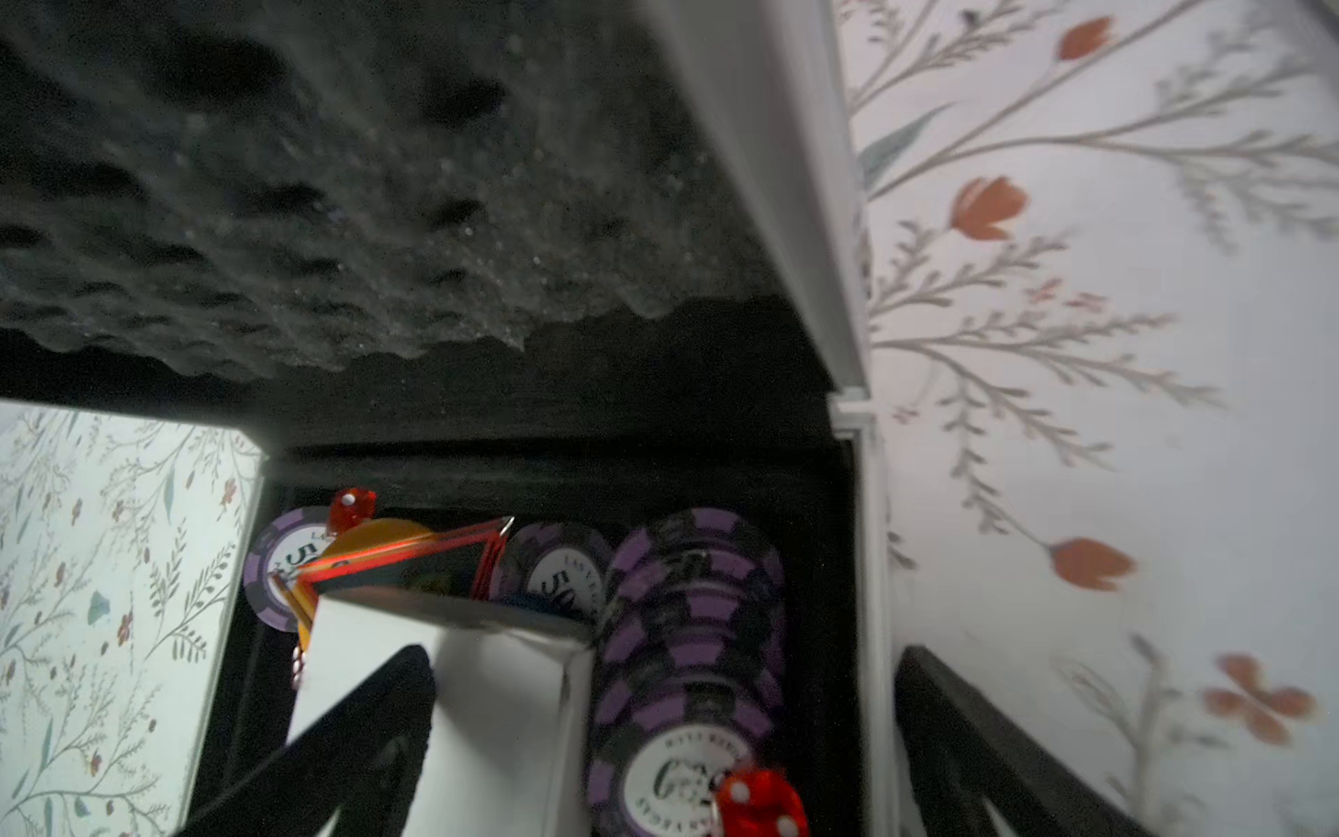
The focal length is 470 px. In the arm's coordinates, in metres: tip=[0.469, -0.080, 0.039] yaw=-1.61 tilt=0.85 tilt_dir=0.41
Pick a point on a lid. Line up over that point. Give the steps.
Lid: pixel (402, 224)
Where the gripper would land: (666, 679)
Gap right in the picture ≈ -0.004 m
Gap up in the picture ≈ 0.059 m
Picture right, in the arm's axes = (cos(yaw), sin(yaw)) = (cos(-1.61), sin(-1.61)) = (-0.039, -0.999)
Picture up, in the arm's axes = (-sin(yaw), cos(yaw)) = (0.999, -0.039)
Move = gap right · picture right + gap up · picture up = -0.004 · (-0.039, -0.999) + 0.059 · (0.999, -0.039) = (0.059, 0.002) m
Target = tip + move = (0.469, -0.080) + (0.059, 0.002) = (0.528, -0.078) m
Length of the move = √(0.059² + 0.002²) = 0.059 m
Lined up before moving (within 0.02 m)? 0.059 ≥ 0.02, so no
